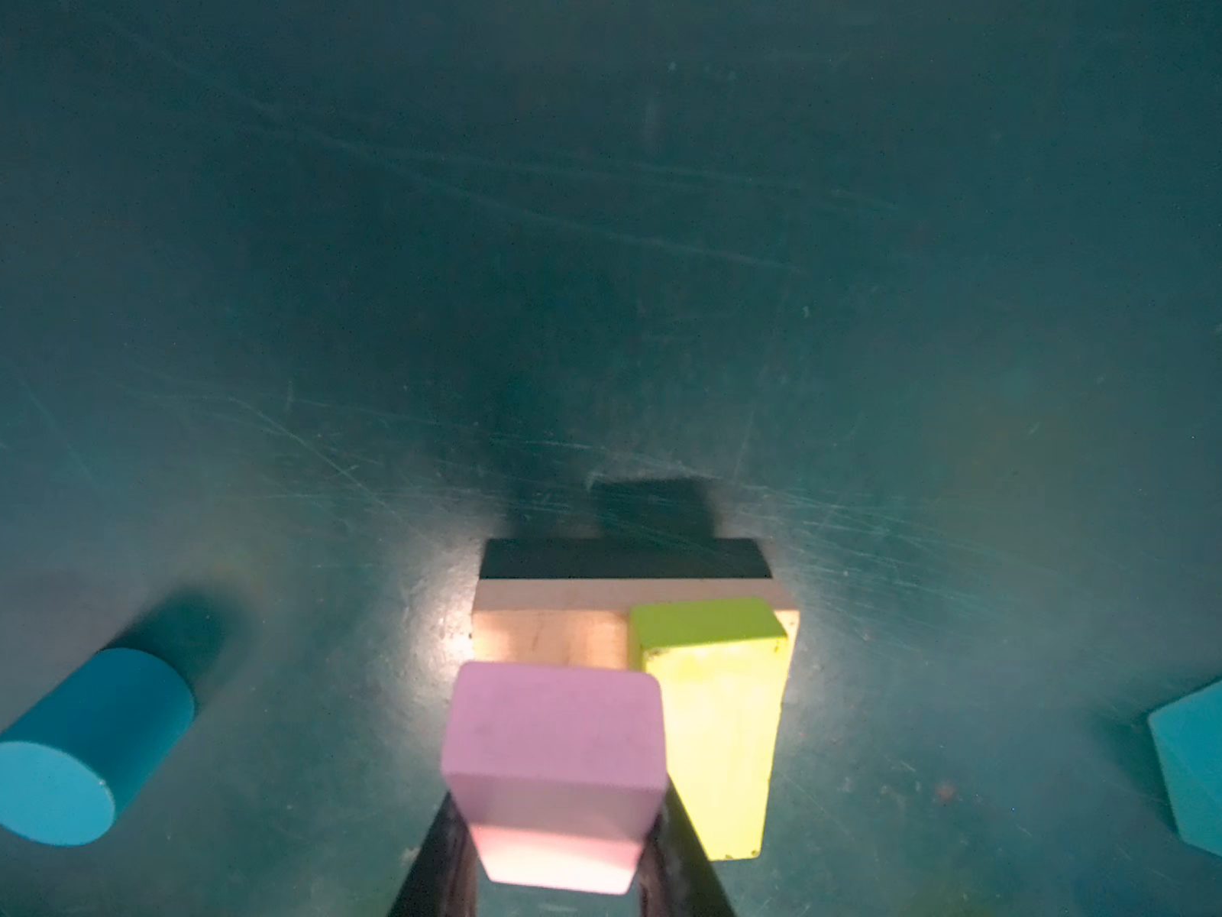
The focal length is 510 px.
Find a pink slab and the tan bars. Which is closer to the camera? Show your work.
Pink slab: pixel (553, 746), depth ~ 7.3 cm
Tan bars: pixel (553, 639), depth ~ 11.7 cm
Comparison: 7.3 < 11.7
Answer: pink slab
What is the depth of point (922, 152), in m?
0.098
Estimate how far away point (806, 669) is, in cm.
14.1
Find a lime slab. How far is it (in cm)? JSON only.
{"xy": [719, 714], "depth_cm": 10.9}
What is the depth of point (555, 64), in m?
0.093
